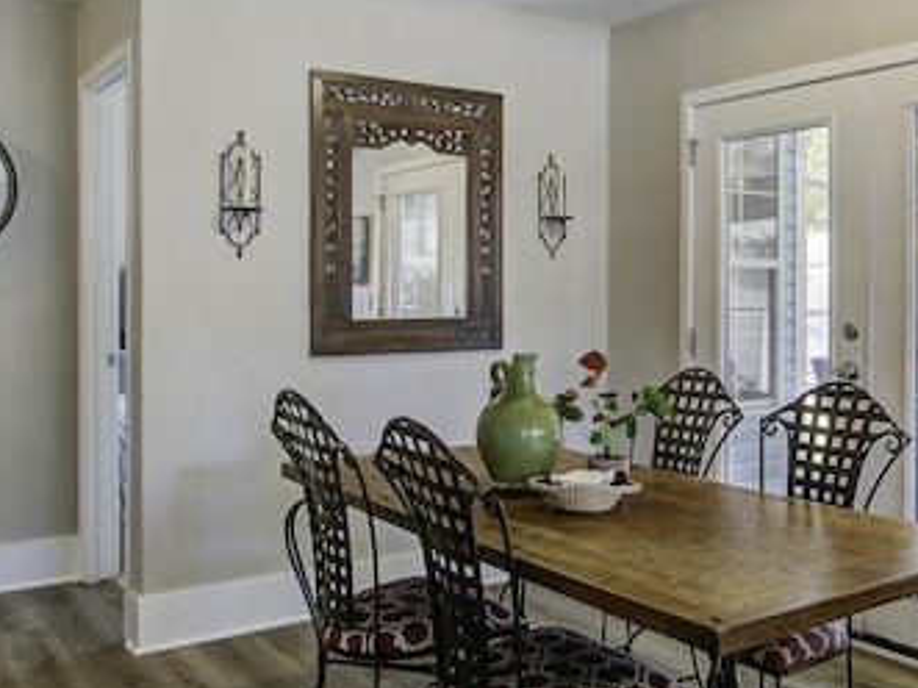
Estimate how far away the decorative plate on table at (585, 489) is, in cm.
248.0
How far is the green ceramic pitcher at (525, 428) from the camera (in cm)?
268.4
